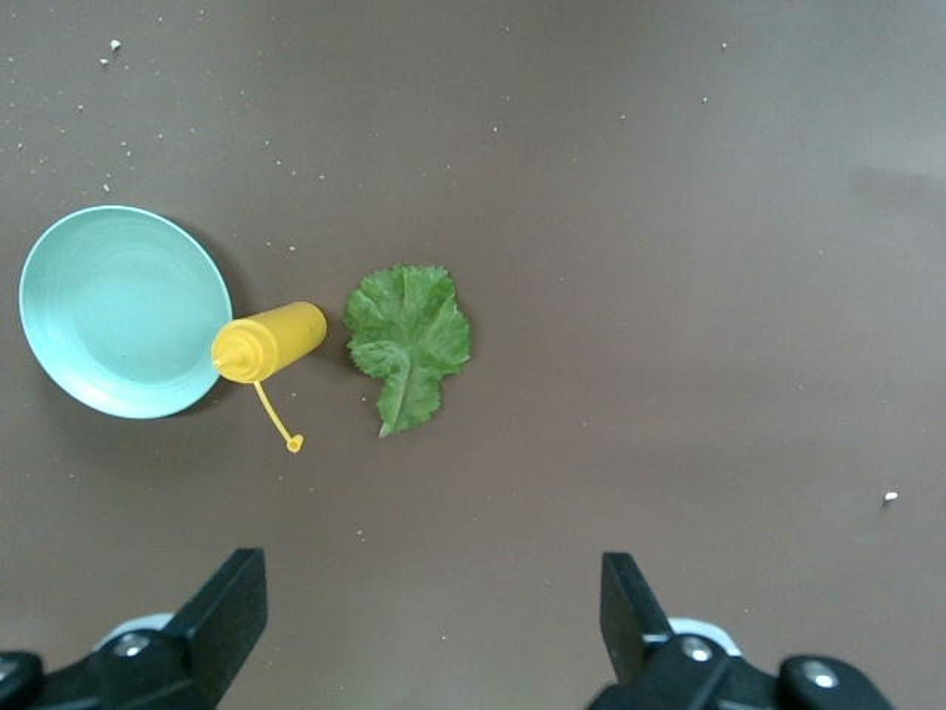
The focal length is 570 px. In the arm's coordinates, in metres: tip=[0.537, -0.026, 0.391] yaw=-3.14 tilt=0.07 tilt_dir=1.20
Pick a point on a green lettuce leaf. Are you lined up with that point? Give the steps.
Green lettuce leaf: pixel (408, 329)
Where the gripper would land: (472, 345)
Offset right in the image ~ -0.059 m
Offset up in the image ~ 0.018 m
Image right, in the arm's axes = (cos(yaw), sin(yaw)) = (cos(-3.14), sin(-3.14)) = (-1.000, -0.002)
Image up, in the arm's axes = (-sin(yaw), cos(yaw)) = (0.002, -1.000)
Move = offset right * image right + offset up * image up = -0.059 * (-1.000, -0.002) + 0.018 * (0.002, -1.000) = (0.059, -0.018) m
Target = tip + move = (0.537, -0.026) + (0.059, -0.018) = (0.596, -0.044) m
Length of the move = sqrt(0.059**2 + (-0.018)**2) = 0.062 m
Lined up (within 0.02 m)? 0.062 >= 0.02, so no
